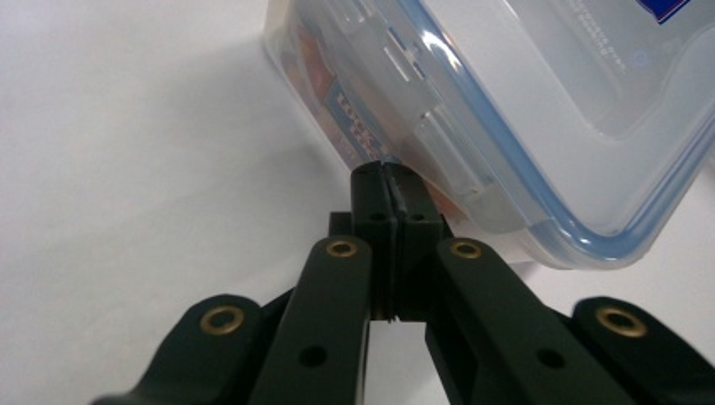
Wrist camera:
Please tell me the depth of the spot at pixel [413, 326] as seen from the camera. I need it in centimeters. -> ~12.6 cm
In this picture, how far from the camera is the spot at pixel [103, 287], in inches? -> ~3.8 in
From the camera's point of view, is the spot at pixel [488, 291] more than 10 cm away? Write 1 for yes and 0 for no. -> 0
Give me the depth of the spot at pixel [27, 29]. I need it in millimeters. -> ~107 mm
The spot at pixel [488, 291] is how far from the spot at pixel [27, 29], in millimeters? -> ~144 mm
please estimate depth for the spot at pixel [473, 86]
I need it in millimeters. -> ~83 mm
